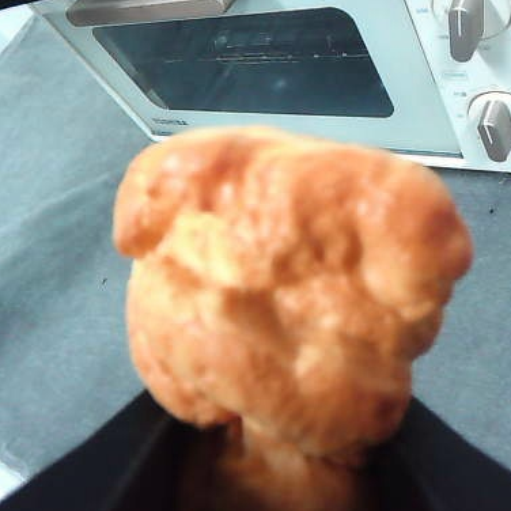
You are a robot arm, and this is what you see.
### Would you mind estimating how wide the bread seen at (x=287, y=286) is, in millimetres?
about 47 millimetres

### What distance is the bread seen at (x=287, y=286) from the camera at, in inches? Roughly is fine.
about 3 inches

